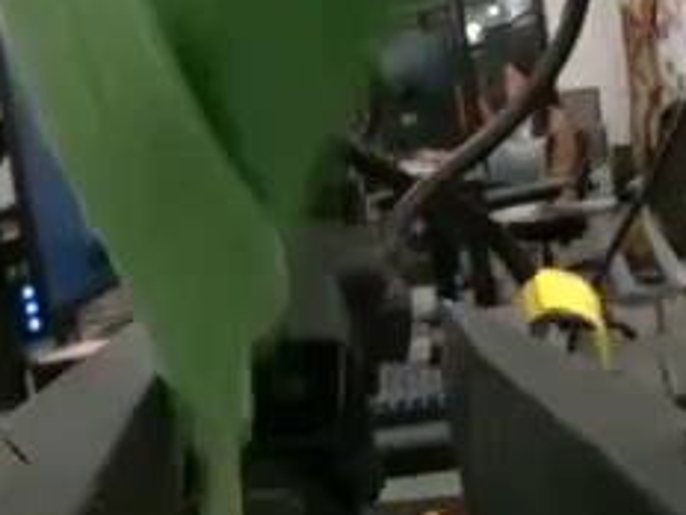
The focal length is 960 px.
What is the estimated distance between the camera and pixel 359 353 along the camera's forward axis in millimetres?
203

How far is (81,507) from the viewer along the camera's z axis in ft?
0.208

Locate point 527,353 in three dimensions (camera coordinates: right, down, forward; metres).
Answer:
(0.017, 0.009, 0.095)

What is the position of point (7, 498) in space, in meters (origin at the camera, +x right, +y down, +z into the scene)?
(-0.023, 0.016, 0.064)

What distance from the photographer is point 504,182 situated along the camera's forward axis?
3.767m

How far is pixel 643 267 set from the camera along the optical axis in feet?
12.319

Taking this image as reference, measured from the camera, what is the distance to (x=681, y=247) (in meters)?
3.752

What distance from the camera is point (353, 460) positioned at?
0.739ft

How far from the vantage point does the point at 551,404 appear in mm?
85

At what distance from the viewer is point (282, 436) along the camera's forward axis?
215 millimetres

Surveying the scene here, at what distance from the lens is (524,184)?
376.9cm

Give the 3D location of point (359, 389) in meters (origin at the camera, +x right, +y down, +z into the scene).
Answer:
(0.003, 0.028, 0.209)
